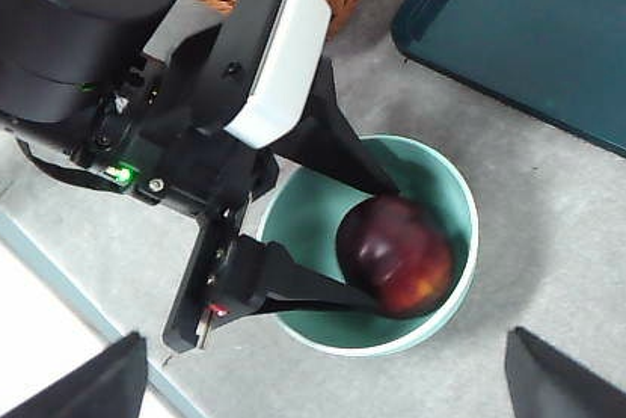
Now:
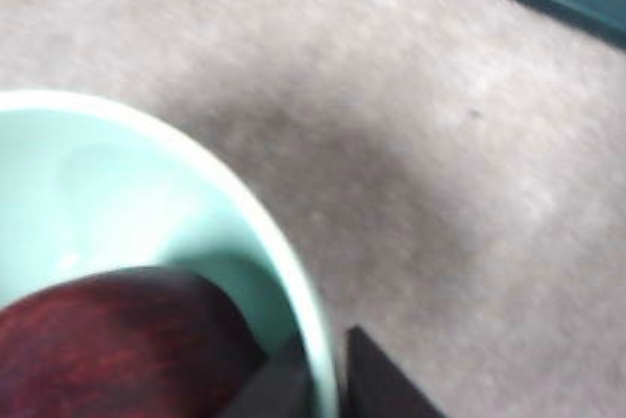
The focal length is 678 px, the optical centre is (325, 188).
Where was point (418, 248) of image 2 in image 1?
[508, 218]
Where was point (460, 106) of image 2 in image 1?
[530, 165]
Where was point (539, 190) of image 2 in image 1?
[560, 197]
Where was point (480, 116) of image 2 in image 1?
[537, 169]
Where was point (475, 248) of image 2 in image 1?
[532, 218]
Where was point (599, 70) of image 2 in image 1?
[587, 152]
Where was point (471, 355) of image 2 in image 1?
[528, 259]
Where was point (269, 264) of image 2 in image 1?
[448, 208]
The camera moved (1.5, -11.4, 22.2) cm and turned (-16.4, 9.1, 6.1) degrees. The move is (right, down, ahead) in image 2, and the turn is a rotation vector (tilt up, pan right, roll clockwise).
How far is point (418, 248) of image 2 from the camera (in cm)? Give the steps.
Same point in image 1: (508, 218)
Lens distortion: small
Without the rotation = (508, 218) rotated by (16.4, -9.1, -6.1) degrees = (391, 8)
Parallax in y = 8 − 248 = -240 px
Pixels from centre = 8 − 188 = -180 px
Depth = (focal length × move down − pixels from centre × move ahead) / parallax = (678 × (-11.4) − (-180) × 22.2) / (-240) = (-7729.2 − (-3996)) / (-240) = -3733.2 / (-240) = 15.6 cm
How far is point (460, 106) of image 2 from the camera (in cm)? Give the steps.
Same point in image 1: (530, 165)
Lens distortion: small
Without the rotation = (530, 165) rotated by (16.4, -9.1, -6.1) degrees = (410, -49)
Parallax in y = -49 − 106 = -155 px
Pixels from centre = -49 − 188 = -237 px
Depth = (focal length × move down − pixels from centre × move ahead) / parallax = (678 × (-11.4) − (-237) × 22.2) / (-155) = (-7729.2 − (-5261.4)) / (-155) = -2467.8 / (-155) = 15.9 cm
